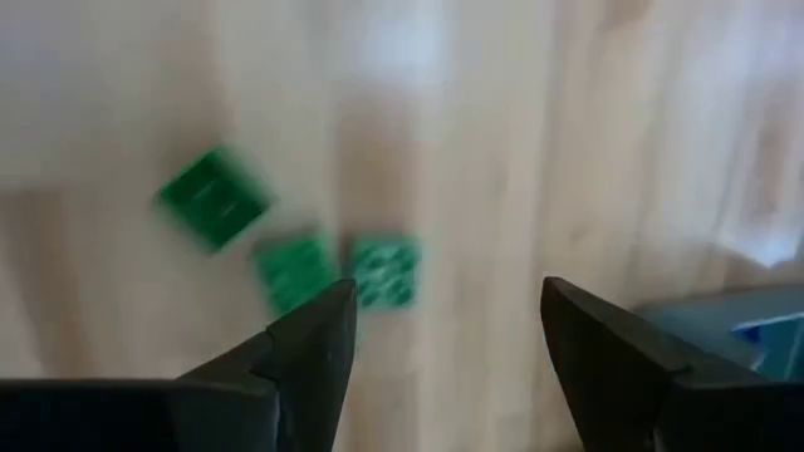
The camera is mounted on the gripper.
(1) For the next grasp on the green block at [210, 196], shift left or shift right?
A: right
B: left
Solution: B
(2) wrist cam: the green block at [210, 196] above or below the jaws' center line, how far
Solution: 1.2 centimetres up.
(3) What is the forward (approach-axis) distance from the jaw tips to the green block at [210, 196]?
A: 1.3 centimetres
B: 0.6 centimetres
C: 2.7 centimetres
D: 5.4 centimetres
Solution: D
